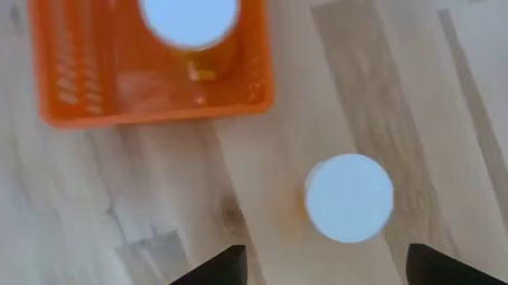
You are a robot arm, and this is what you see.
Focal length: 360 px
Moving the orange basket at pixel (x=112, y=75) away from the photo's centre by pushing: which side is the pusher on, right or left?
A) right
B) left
A)
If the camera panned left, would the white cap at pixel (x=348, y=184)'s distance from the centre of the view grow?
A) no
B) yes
B)
